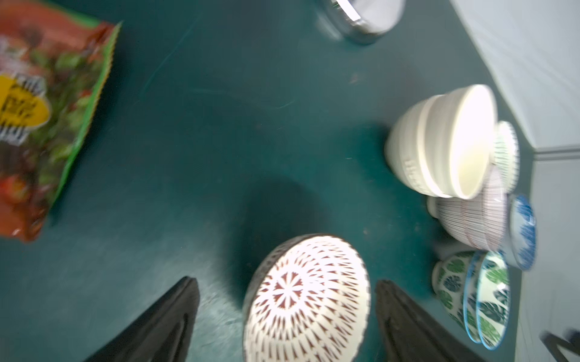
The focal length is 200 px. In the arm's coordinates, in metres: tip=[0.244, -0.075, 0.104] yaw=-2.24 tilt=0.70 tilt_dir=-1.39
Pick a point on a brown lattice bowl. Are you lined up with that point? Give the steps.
Brown lattice bowl: pixel (307, 302)
Going straight down, the gripper lands at: (235, 242)
Error right in the picture ≈ 0.064 m
Error up in the picture ≈ -0.059 m
Picture right, in the arm's axes = (cos(yaw), sin(yaw)) = (cos(-2.24), sin(-2.24)) = (-0.620, -0.784)
Picture up, in the arm's axes = (-sin(yaw), cos(yaw)) = (0.784, -0.620)
Move = error right × picture right + error up × picture up = 0.064 × (-0.620, -0.784) + (-0.059) × (0.784, -0.620) = (-0.086, -0.014) m
New position = tip + move = (0.244, -0.075) + (-0.086, -0.014) = (0.158, -0.089) m
Distance to move = √((-0.086)² + (-0.014)²) = 0.087 m
Lined up (within 0.02 m)? 0.087 ≥ 0.02, so no
